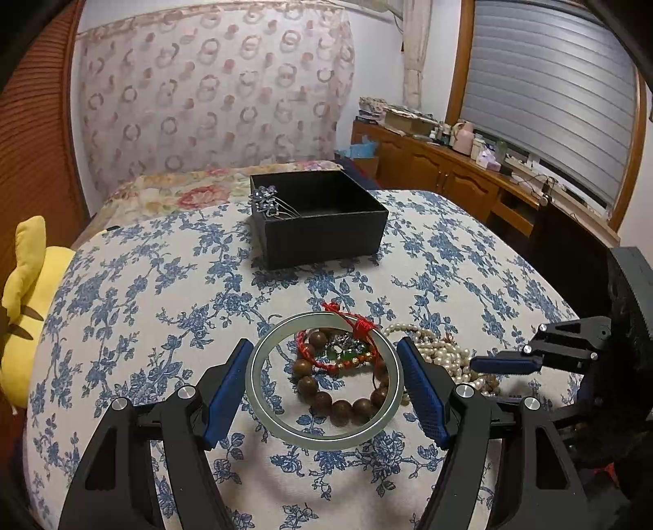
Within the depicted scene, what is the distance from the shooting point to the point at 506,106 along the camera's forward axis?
3.622 feet

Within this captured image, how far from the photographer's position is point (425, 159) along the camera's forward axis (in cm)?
144.8

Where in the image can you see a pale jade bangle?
(262, 356)

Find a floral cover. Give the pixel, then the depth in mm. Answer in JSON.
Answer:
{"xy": [196, 192], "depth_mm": 1024}

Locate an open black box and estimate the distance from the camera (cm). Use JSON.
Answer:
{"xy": [323, 218], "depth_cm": 22.4}

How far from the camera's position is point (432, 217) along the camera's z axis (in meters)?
0.388

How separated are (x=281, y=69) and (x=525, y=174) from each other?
6.353 feet

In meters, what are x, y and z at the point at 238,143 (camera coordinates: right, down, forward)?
(-0.716, -1.089, 1.744)

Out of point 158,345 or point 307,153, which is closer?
point 158,345

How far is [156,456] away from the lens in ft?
0.331

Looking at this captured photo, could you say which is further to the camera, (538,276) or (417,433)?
(538,276)

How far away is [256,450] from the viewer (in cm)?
12.2

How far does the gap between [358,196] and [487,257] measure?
21.3 cm

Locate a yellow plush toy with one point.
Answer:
[29,294]

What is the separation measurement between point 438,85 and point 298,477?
2.376 meters

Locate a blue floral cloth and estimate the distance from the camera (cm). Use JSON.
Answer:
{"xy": [123, 310], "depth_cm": 18.1}

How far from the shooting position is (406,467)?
0.120m

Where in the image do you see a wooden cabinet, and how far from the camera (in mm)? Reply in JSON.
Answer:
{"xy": [452, 173], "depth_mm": 1288}

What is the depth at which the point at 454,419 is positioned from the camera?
0.063 meters

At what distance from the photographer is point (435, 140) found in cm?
153.4

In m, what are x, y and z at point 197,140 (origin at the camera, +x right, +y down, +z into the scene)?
(-1.008, -1.077, 1.562)

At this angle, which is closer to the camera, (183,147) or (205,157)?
(183,147)

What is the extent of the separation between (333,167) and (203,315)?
136.4 centimetres
